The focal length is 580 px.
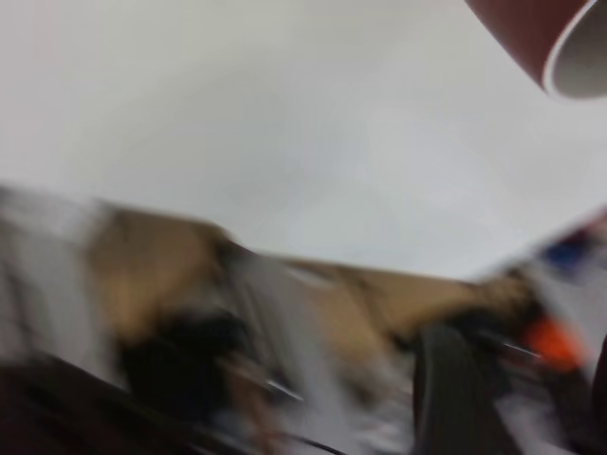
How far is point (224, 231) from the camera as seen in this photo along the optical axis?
0.457 m

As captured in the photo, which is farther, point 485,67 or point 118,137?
point 485,67

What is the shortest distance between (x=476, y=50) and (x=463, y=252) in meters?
0.419

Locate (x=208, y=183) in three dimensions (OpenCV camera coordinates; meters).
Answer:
(-0.067, -0.034, 0.384)

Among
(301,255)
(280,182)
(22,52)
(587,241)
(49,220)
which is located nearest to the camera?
(22,52)

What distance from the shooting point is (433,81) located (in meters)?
0.368

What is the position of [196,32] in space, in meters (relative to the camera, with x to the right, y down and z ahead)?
(-0.051, -0.091, 0.265)

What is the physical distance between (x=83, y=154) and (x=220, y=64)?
9.1 centimetres

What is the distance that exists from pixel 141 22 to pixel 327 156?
0.181 metres

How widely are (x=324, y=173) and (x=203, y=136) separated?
0.117m

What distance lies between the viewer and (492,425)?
86mm

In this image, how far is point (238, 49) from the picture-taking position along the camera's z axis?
0.930ft

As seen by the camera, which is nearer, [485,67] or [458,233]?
[485,67]

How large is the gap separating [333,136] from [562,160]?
11.65 inches

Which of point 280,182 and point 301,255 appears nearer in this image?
point 280,182

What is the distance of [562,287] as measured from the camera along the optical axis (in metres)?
1.392

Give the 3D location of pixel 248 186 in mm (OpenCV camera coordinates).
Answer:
(-43, -34, 405)

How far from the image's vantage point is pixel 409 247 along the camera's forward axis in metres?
0.650

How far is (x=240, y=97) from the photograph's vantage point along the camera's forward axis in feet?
1.036

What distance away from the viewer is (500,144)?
487 millimetres

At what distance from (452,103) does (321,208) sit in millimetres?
136

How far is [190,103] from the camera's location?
0.307 metres

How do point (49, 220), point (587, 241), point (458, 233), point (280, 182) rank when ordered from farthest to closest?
point (587, 241) > point (458, 233) > point (280, 182) > point (49, 220)
